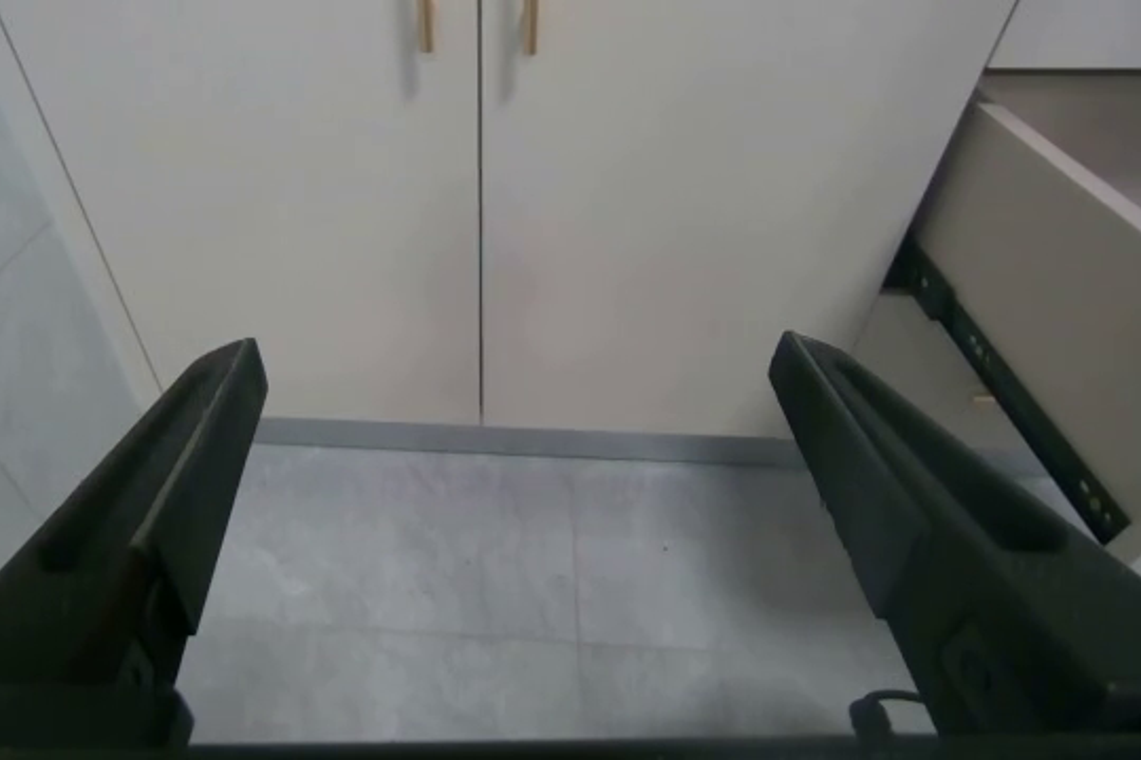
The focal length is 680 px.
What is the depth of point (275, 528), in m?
0.919
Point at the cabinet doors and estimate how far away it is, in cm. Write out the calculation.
Pixel: (465, 212)
Endpoints: (85, 212), (478, 212)
Size in pixels = 478 − 85 = 393 px
Real size ≈ 41.1 cm
Distance = focal length × real size / size in pixels = 680 × 41.1 / 393 = 71.1 cm
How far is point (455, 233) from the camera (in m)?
0.689
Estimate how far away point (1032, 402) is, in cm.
50.4
